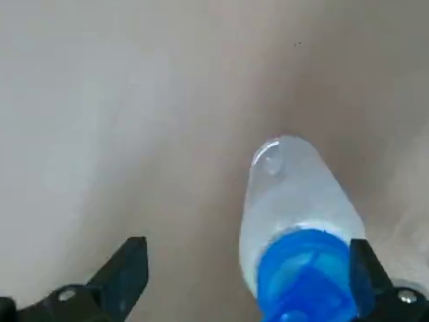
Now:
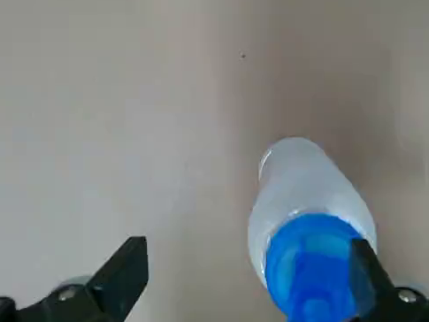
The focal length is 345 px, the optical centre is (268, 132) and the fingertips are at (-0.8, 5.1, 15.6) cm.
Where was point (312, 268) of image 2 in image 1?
[305, 283]
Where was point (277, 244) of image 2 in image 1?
[274, 253]
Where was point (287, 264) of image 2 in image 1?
[281, 275]
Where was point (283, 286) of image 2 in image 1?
[276, 292]
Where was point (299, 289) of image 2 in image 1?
[286, 298]
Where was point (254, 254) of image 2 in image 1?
[246, 257]
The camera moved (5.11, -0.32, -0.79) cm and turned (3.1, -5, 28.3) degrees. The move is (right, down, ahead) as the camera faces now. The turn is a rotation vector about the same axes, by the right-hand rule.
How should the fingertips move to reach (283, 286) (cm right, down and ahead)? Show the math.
Same point in image 1: (276, 292)
Lens distortion: small
Without the rotation = (276, 292) rotated by (-3.1, 5, -28.3) degrees = (389, 286)
Parallax in x = 389 − 283 = 106 px
Pixels from centre = 389 − 268 = 121 px
Depth = (focal length × move right − pixels from centre × move ahead) ÷ parallax = (345 × 5.11 − 121 × (-0.79)) ÷ 106 = (1762.95 − (-95.59)) ÷ 106 = 1858.54 ÷ 106 = 17.5 cm
Right of the camera = (x − centre x) × depth ÷ focal length = (283 − 268) × 17.5 ÷ 345 = 0.8 cm
Down from the camera = (y − centre y) × depth ÷ focal length = (286 − 132) × 17.5 ÷ 345 = 7.8 cm
From the fingertips = (right, down, depth) − fingertips = (0.8, 7.8, 17.5) − (-0.8, 5.1, 15.6) = (1.6, 2.7, 1.9) cm
Between the fingers? no
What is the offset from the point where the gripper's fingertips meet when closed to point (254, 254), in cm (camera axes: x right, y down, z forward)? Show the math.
Same point in image 1: (246, 257)
Lens distortion: small
Without the rotation = (246, 257) rotated by (-3.1, 5, -28.3) degrees = (343, 267)
Parallax in x = 343 − 254 = 89 px
Pixels from centre = 343 − 268 = 75 px
Depth = (focal length × move right − pixels from centre × move ahead) ÷ parallax = (345 × 5.11 − 75 × (-0.79)) ÷ 89 = (1762.95 − (-59.25)) ÷ 89 = 1822.2 ÷ 89 = 20.5 cm
Right of the camera = (x − centre x) × depth ÷ focal length = (254 − 268) × 20.5 ÷ 345 = -0.8 cm
Down from the camera = (y − centre y) × depth ÷ focal length = (254 − 132) × 20.5 ÷ 345 = 7.2 cm
From the fingertips = (right, down, depth) − fingertips = (-0.8, 7.2, 20.5) − (-0.8, 5.1, 15.6) = (0.0, 2.1, 4.9) cm
Between the fingers? no
